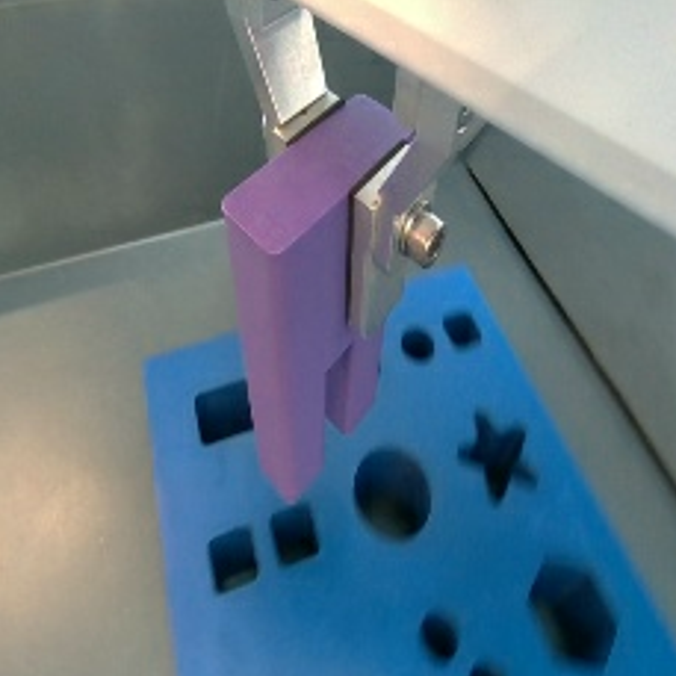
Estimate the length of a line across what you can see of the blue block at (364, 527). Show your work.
Real size ≈ 23.1 cm
Opposite edges: (166, 550), (597, 502)
Apparent size = sqrt((597 - 166)^2 + (550 - 502)^2) = 434 px
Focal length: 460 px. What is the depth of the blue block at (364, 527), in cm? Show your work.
Depth = focal length * real size / apparent size = 460 * 23.1 / 434 = 24.5 cm
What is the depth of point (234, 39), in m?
0.36
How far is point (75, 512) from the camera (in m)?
0.29
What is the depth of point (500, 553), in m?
0.24
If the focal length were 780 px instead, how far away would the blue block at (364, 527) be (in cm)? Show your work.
Depth = focal length * real size / apparent size = 780 * 23.1 / 434 = 41.5 cm
